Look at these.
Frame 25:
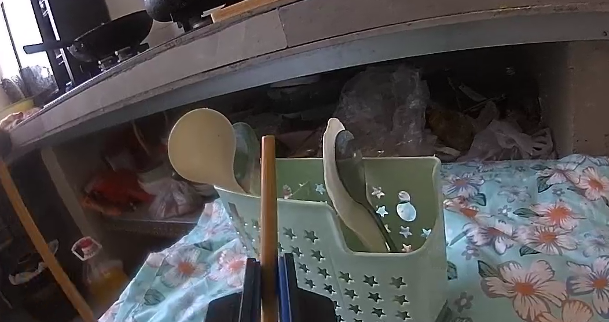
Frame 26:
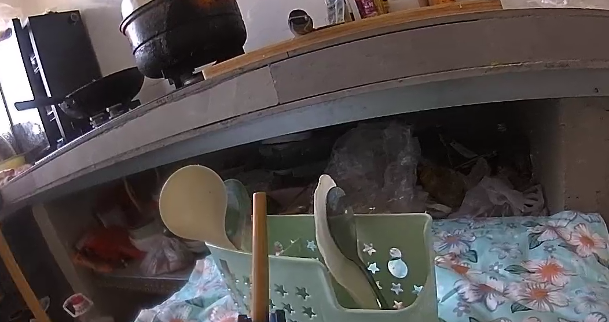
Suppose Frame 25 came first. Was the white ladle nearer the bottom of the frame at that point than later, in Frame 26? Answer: no
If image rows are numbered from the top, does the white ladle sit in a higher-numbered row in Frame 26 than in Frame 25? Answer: yes
